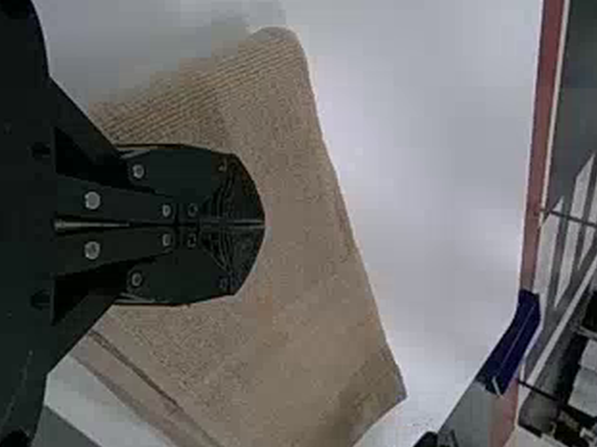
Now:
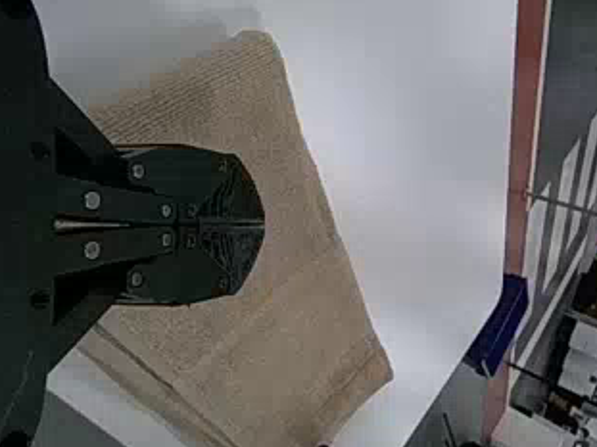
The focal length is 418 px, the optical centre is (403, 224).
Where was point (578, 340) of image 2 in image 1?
[590, 359]
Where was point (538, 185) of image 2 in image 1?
[551, 200]
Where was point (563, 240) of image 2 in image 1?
[575, 256]
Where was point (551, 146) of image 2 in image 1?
[565, 161]
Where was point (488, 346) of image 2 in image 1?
[499, 363]
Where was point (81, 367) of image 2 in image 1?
[81, 378]
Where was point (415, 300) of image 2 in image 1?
[430, 315]
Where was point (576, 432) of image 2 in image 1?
out of view
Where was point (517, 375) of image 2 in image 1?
[527, 392]
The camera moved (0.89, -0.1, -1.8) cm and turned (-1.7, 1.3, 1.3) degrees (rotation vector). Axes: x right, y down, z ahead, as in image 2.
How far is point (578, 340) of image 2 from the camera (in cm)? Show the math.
Match in image 1: (590, 359)
Lens distortion: small
Corrected for the turn = (590, 359) rotated by (1.7, -1.3, -1.3) degrees = (580, 340)
Parallax in x = 580 - 578 = 2 px, too small to triangulate
Depth by eye ≈ 776.0 cm
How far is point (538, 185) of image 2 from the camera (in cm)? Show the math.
Match in image 1: (551, 200)
Lens distortion: small
Corrected for the turn = (551, 200) rotated by (1.7, -1.3, -1.3) degrees = (540, 185)
Parallax in x = 540 - 538 = 2 px, too small to triangulate
Depth by eye ≈ 389.0 cm
